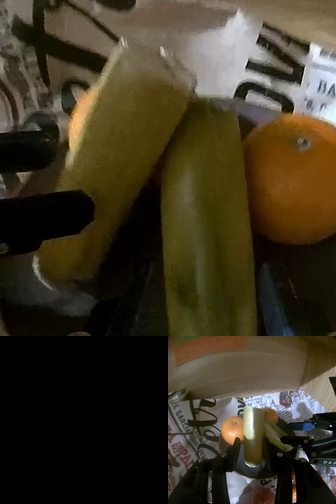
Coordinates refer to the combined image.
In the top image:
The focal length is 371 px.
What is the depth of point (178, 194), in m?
0.139
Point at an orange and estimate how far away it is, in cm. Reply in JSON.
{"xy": [303, 179], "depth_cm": 15.1}
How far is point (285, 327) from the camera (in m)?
0.084
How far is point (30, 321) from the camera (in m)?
0.150
